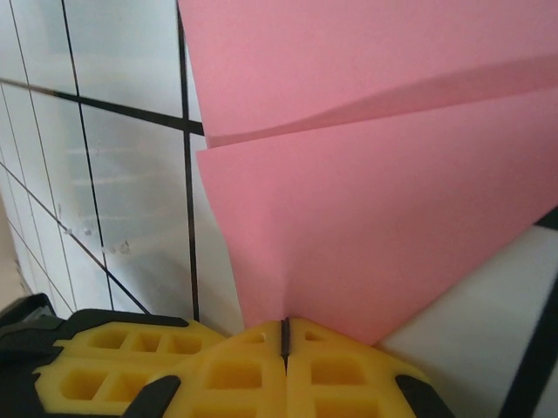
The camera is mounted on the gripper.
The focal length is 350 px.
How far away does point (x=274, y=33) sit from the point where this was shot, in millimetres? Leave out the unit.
75
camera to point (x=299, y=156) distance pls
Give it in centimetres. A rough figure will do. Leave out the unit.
8
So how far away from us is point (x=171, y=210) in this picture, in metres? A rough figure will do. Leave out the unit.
0.13
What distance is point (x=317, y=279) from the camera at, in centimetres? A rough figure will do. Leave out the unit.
8
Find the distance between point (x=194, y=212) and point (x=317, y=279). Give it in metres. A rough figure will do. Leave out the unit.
0.06
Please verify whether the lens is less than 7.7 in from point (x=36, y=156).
No
